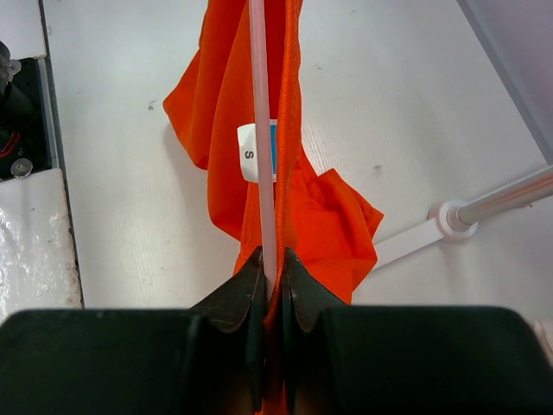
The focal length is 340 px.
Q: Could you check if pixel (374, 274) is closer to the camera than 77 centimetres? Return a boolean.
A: True
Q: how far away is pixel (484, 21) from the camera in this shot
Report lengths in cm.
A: 58.6 centimetres
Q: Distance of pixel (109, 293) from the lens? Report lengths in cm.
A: 44.3 centimetres
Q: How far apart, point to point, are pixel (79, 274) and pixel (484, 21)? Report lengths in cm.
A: 76.4 centimetres
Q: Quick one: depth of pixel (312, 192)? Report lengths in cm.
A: 47.2 centimetres
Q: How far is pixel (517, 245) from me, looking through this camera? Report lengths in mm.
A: 475 millimetres
